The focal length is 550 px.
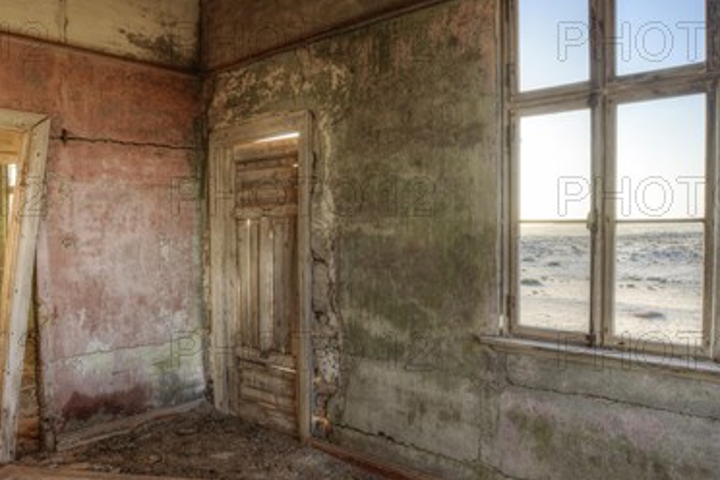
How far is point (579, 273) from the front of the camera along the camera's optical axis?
9.40 feet

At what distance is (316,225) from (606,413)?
2.21 metres

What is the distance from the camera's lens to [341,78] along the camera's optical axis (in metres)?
3.78

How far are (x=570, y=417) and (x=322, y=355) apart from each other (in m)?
1.78

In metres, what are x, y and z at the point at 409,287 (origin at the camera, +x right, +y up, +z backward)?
(0.31, -0.30, -3.44)

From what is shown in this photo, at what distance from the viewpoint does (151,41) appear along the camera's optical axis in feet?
15.1

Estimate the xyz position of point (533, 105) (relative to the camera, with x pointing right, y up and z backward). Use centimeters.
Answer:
(94, 72, -297)

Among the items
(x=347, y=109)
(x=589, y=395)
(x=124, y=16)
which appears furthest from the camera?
(x=124, y=16)

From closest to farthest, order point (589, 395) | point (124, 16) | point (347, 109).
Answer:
point (589, 395) → point (347, 109) → point (124, 16)

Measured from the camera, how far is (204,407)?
15.9 ft

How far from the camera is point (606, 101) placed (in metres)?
2.75

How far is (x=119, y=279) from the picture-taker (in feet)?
14.4

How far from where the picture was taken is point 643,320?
2.67 meters

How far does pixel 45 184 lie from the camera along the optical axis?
399 centimetres

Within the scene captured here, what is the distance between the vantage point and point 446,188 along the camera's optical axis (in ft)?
10.7

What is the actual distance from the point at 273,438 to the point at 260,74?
2.86 m

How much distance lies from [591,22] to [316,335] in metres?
2.62

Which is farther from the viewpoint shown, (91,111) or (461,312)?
(91,111)

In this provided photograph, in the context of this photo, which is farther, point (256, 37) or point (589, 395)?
point (256, 37)

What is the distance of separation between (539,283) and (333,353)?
5.16 ft

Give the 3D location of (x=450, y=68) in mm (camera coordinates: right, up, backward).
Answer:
(527, 1000, -3228)

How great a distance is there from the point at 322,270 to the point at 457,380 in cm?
127
